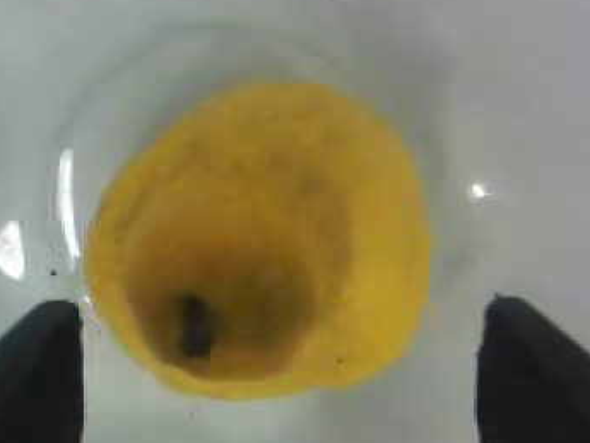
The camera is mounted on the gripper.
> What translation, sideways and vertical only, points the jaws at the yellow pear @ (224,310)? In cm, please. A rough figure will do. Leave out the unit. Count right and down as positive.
-1, +0
